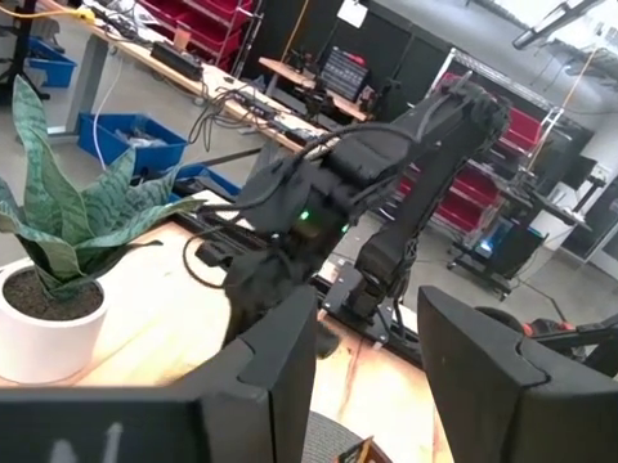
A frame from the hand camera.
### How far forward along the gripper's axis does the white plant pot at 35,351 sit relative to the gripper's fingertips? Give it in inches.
Looks like 8.1 in.

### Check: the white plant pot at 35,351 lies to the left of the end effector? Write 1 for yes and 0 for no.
1

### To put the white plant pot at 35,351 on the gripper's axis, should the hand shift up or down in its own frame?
You'd move down.

